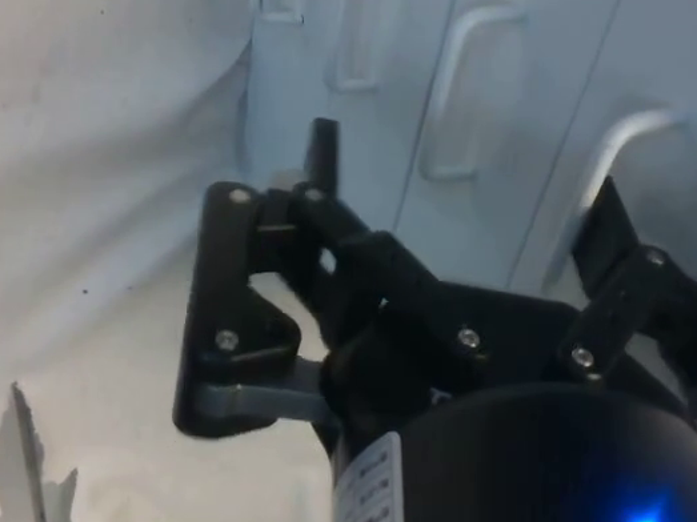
Input: Report the depth value at point [148, 377]. Report lengths in centimetres.
Output: 61.0cm
Input: Between point [96, 139] and point [148, 377], what's the distance, in centimetres?
Output: 21.2cm
Input: Estimate the camera's range to point [476, 29]. Report lengths in centimetres.
Output: 28.9cm
Input: Which is at a greater distance from the camera, point [411, 173] or point [115, 215]?
Output: point [115, 215]
Input: From this vantage point, how far off is point [96, 139], in centimetres?
Output: 46.9cm
Input: Where along the depth axis is point [285, 159], counting from the camera, in centimetres?
Output: 46.8cm
Input: Where along the depth axis is point [27, 193], counting from the camera, in centimetres?
Output: 46.9cm
